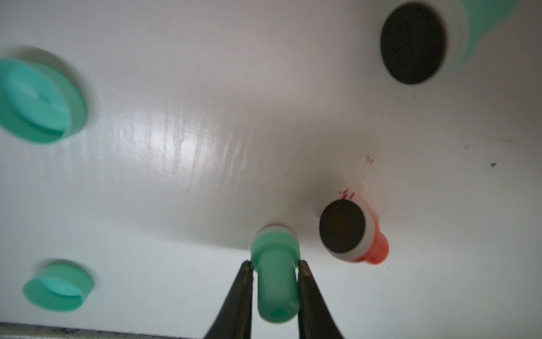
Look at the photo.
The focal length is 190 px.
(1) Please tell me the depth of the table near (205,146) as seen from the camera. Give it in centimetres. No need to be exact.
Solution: 8 cm from the camera.
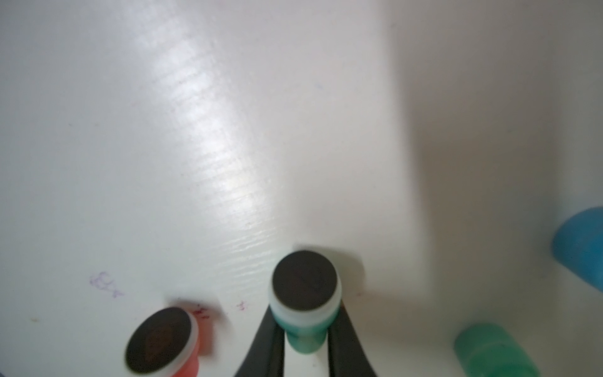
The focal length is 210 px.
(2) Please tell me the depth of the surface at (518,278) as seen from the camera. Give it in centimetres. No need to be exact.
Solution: 9 cm from the camera.
